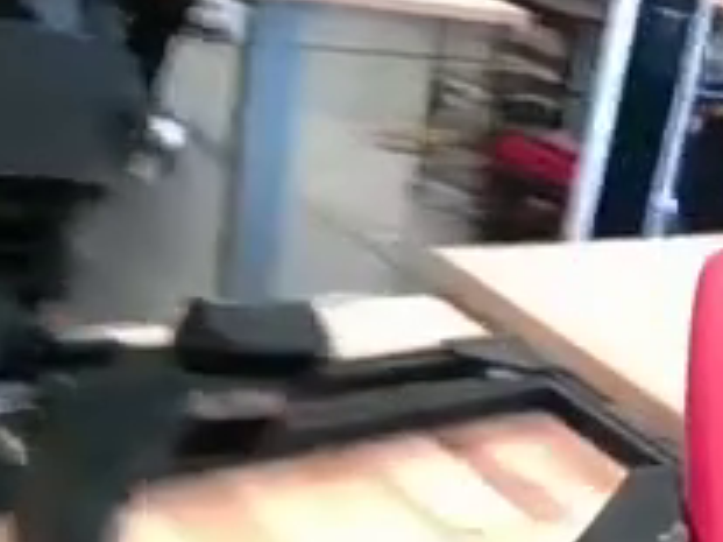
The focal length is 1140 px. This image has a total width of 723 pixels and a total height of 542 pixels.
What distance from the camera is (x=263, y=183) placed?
2.350m

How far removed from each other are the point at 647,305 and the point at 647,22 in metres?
1.055

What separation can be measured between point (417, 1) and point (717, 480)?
202.8cm

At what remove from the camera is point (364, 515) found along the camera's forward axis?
0.618 meters

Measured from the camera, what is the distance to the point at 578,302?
96.7cm

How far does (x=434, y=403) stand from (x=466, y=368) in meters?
0.062

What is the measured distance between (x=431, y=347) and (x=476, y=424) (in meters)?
0.077

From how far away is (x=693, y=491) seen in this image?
92 millimetres

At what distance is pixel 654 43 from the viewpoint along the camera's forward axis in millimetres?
1918

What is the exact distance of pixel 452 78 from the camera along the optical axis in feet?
12.513

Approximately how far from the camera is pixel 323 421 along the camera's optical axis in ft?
2.242

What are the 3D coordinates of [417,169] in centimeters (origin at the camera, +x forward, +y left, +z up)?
(379.3, -19.5, 32.9)

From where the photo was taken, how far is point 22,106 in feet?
0.800

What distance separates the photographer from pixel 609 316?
0.950 m

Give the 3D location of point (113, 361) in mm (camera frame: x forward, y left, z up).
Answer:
(283, 55, -21)

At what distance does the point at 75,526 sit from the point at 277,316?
0.074m

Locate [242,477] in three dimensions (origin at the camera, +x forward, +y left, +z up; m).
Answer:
(0.641, 0.060, -0.111)
